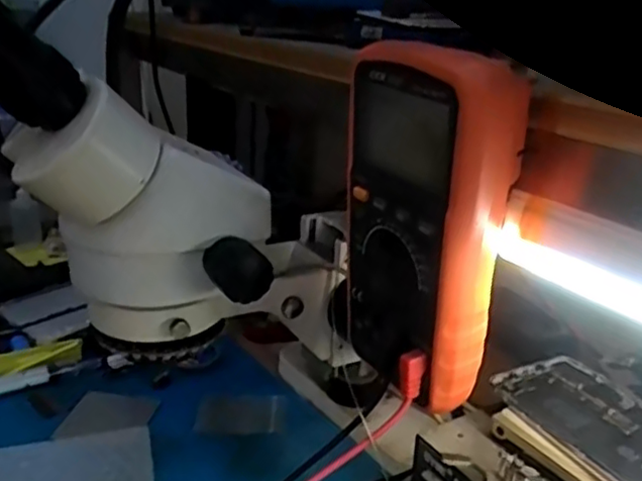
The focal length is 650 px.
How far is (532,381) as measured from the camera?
1.359ft

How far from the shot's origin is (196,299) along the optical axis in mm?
397

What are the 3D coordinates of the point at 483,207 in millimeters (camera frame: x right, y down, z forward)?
(72, -15, 291)

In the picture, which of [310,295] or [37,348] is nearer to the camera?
[310,295]

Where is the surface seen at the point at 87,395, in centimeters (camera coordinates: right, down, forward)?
(-19.8, 13.1, 55.3)

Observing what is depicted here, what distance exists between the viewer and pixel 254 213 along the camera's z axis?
375 millimetres

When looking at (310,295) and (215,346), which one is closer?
(310,295)

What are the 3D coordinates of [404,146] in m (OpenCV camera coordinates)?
(0.039, -0.044, 0.305)

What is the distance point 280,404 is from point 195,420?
0.240 ft

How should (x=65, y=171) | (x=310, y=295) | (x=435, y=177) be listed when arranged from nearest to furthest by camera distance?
(x=435, y=177) → (x=65, y=171) → (x=310, y=295)

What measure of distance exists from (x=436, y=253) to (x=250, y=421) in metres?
0.291

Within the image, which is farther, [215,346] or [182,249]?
[215,346]

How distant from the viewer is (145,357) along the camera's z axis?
40.5cm

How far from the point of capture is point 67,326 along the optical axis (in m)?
0.596

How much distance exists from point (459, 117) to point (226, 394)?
0.361 meters

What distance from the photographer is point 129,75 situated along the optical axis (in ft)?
2.404

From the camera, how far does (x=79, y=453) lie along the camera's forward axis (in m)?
0.459

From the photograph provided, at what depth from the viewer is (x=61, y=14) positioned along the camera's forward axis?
2.526ft

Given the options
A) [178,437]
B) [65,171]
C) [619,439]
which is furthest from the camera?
[178,437]

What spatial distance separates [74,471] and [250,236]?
0.212 meters

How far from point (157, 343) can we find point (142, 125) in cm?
13.5

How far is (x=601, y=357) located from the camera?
45.4 cm

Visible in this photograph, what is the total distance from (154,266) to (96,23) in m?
0.555
